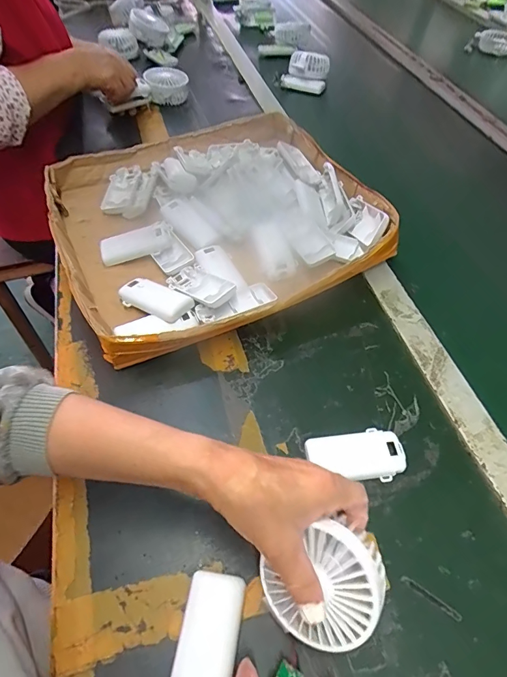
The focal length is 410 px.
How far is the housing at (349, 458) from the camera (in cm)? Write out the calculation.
Opposite edges: (305, 455), (405, 455)
Actual span: about 9.8 cm
Span in pixels = 405 - 305 = 100 px
Depth = focal length * actual span / span in pixels = 410 * 9.8 / 100 = 40.2 cm
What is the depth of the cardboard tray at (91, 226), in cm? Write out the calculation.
Opposite edges: (81, 312), (390, 202)
Actual span: about 46.5 cm
Span in pixels = sqrt((390 - 81)^2 + (312 - 202)^2) = 328 px
Depth = focal length * actual span / span in pixels = 410 * 46.5 / 328 = 58.1 cm
